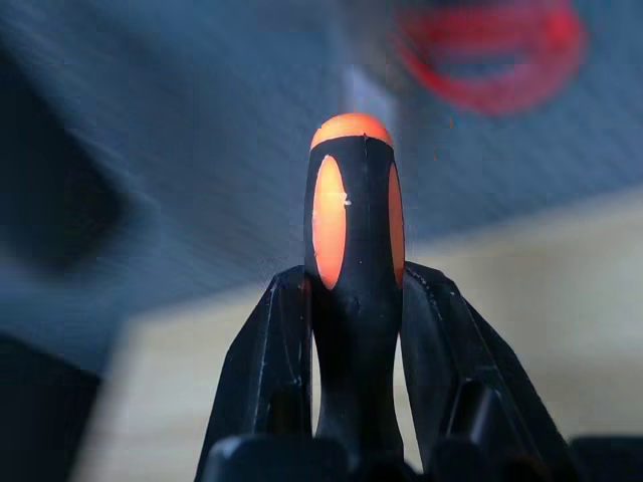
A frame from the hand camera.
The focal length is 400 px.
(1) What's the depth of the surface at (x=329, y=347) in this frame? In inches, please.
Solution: about 3.6 inches
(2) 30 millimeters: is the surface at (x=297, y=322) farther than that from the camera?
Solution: yes
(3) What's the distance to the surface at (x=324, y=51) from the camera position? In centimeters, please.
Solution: about 19.7 centimeters
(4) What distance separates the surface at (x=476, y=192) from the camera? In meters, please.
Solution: about 0.276 meters
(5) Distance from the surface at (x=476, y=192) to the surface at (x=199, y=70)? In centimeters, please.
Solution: about 19.4 centimeters
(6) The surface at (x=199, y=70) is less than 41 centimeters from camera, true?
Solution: yes
